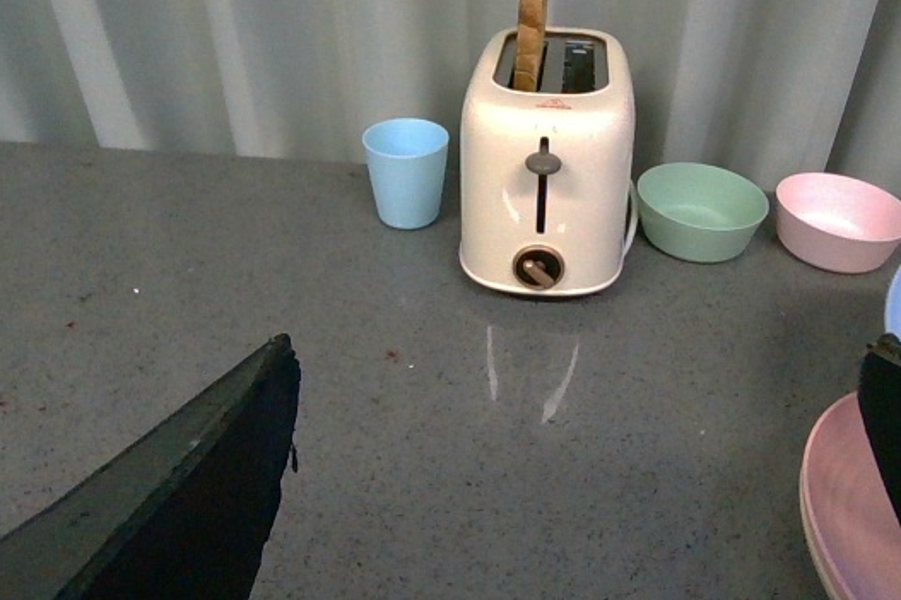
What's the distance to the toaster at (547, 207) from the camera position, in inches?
From the viewpoint of this photo, the toaster at (547, 207) is 19.7 inches away.

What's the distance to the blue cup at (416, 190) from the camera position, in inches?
From the viewpoint of this photo, the blue cup at (416, 190) is 24.7 inches away.

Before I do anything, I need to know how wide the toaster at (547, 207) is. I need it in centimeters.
The real width of the toaster at (547, 207) is roughly 12.5 centimeters.

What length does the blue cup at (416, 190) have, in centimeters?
Taking its longest dimension, the blue cup at (416, 190) measures about 10.9 centimeters.

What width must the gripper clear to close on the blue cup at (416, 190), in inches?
The real width of the blue cup at (416, 190) is roughly 2.6 inches.

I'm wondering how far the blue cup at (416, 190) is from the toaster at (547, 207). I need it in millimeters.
Measured point to point, the toaster at (547, 207) and the blue cup at (416, 190) are 172 millimeters apart.

